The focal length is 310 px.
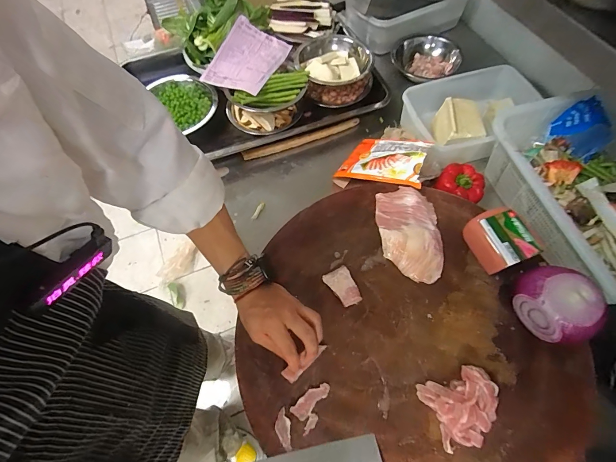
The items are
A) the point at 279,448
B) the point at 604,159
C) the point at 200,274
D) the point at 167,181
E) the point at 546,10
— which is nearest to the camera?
the point at 167,181

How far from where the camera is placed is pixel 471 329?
1.468ft

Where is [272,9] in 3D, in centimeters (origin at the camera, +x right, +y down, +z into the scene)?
(-8.4, -52.3, 73.8)

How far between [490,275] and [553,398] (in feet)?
0.56

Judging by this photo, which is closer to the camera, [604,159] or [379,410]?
[379,410]

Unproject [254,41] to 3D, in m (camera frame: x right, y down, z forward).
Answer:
(-0.116, -0.411, 0.680)

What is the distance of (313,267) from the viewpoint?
0.51 meters

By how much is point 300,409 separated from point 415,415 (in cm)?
15.0

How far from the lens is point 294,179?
68.1 cm

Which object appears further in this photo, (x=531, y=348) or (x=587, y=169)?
(x=587, y=169)

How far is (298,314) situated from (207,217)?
0.17 m

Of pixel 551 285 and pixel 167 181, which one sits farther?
pixel 551 285

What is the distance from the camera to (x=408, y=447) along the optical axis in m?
0.39

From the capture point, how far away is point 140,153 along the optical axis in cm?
33.0

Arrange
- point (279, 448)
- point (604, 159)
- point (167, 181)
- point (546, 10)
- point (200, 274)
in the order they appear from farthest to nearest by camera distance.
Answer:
1. point (200, 274)
2. point (604, 159)
3. point (546, 10)
4. point (279, 448)
5. point (167, 181)

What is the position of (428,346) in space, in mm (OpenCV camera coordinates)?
(170, 163, 441)

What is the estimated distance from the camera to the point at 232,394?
45.66 inches

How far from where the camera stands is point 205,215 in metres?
0.38

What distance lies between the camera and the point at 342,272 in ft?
1.59

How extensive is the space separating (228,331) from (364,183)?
930 mm

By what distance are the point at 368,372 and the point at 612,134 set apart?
59.2 centimetres

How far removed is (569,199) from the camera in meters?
0.56

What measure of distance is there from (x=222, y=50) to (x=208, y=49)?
0.04 metres
